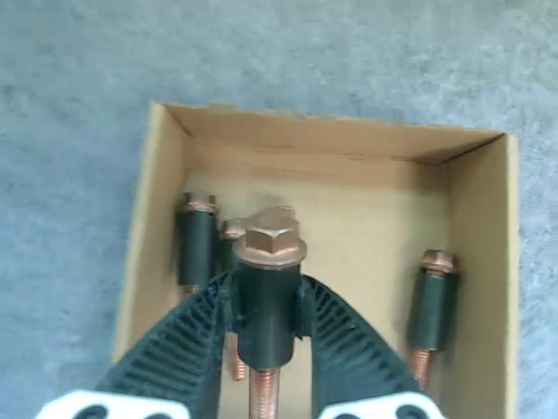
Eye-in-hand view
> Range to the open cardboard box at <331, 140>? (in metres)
~0.188 meters
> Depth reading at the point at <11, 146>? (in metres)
~0.206 meters
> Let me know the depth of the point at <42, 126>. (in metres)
~0.208 meters
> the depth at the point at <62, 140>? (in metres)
~0.208 meters
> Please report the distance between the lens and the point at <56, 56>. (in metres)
~0.215 meters
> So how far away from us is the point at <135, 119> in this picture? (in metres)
~0.212 meters
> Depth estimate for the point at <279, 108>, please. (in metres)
~0.217 meters
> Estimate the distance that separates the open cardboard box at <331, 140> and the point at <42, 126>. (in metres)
~0.153 meters
